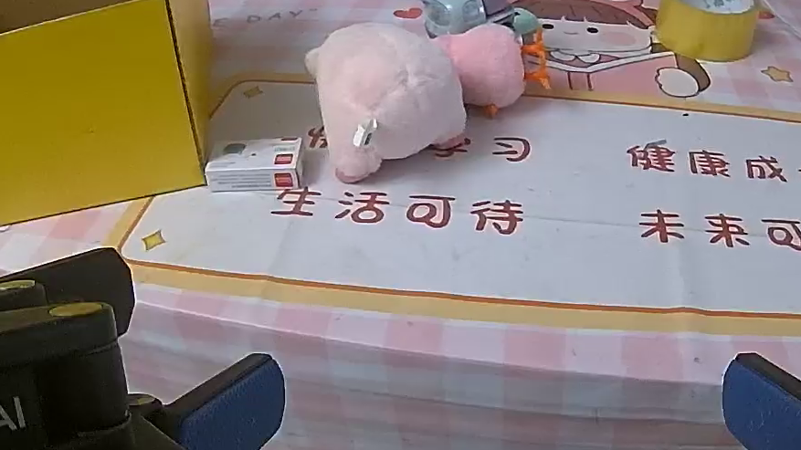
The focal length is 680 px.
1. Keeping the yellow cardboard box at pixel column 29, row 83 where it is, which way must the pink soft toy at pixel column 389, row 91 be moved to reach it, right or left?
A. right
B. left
B
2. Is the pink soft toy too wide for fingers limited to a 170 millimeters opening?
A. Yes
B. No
B
